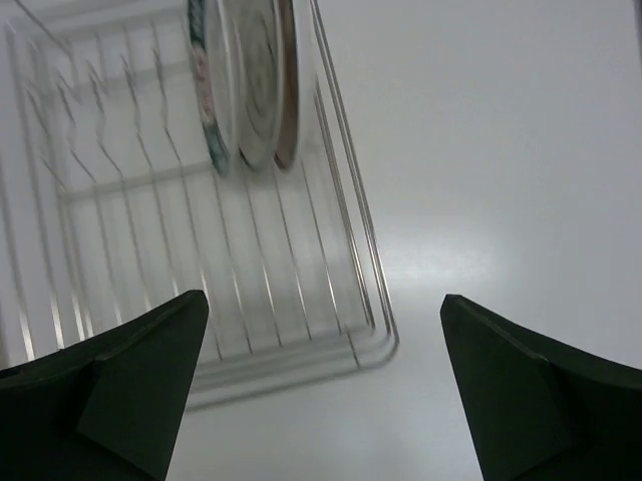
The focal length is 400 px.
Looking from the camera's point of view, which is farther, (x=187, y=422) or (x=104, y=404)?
(x=187, y=422)

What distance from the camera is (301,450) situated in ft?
1.31

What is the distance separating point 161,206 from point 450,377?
0.35m

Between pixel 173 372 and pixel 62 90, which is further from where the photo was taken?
pixel 62 90

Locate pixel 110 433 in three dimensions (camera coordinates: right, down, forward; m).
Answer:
(-0.047, 0.041, 0.084)

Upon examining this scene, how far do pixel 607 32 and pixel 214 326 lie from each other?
0.54 m

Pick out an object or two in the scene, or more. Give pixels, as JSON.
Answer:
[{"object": "silver wire dish rack", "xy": [356, 215]}]

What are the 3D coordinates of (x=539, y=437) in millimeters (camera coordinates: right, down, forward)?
(44, 40, 82)

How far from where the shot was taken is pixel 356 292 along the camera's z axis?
0.41m

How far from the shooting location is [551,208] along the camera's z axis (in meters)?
0.42

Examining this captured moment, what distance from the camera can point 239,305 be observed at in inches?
16.22

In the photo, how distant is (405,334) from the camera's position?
0.41m

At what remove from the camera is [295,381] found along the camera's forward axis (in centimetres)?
40.3

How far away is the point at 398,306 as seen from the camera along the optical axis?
410mm

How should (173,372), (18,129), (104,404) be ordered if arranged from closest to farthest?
(104,404)
(173,372)
(18,129)

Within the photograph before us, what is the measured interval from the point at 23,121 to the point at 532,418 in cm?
55.1

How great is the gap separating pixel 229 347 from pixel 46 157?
0.960ft

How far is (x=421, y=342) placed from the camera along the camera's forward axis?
40.7cm
